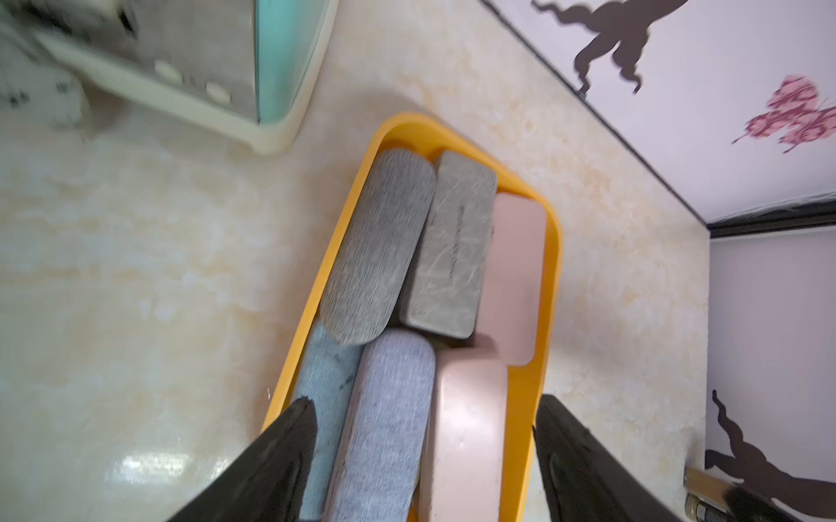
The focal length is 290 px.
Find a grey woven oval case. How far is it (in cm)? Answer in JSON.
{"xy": [375, 252], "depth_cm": 22.7}
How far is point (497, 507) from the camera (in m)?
0.26
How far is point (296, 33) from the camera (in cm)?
16.5
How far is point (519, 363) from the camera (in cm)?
29.0
